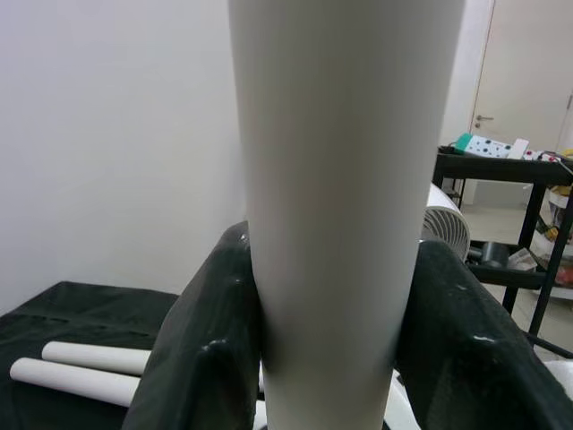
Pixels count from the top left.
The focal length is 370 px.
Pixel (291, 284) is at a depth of 60 mm.
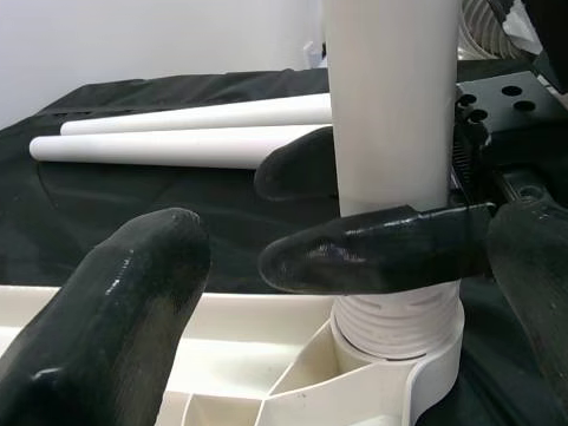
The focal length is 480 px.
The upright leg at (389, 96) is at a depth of 130 mm.
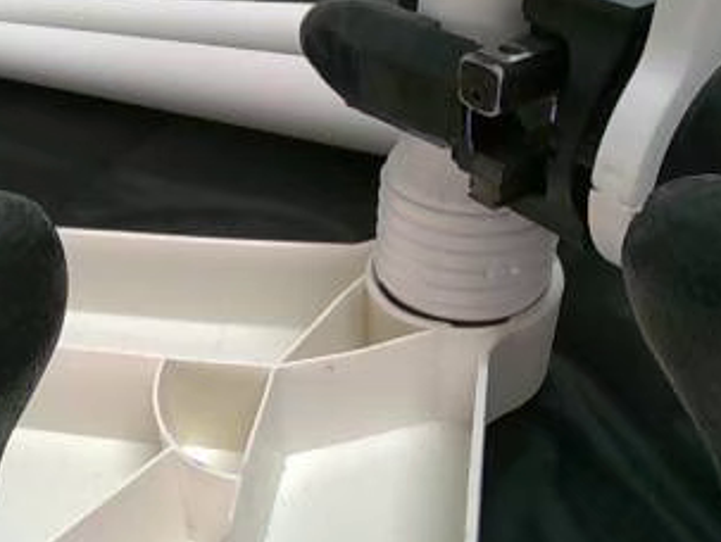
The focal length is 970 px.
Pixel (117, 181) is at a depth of 394 mm.
